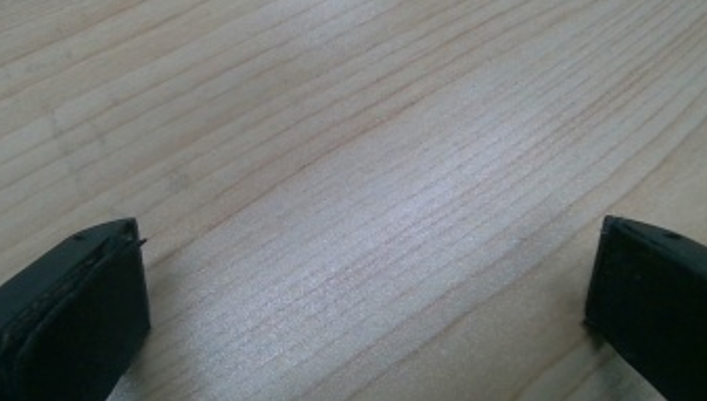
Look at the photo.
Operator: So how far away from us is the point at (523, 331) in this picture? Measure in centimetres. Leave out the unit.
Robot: 9.7
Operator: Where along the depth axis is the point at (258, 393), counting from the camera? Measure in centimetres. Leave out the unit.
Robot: 8.9
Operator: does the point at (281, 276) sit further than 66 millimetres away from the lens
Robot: yes
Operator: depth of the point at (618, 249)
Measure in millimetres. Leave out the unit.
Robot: 81
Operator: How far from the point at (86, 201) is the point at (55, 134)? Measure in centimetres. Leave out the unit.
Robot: 2.3
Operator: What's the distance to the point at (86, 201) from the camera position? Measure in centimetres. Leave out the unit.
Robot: 10.4
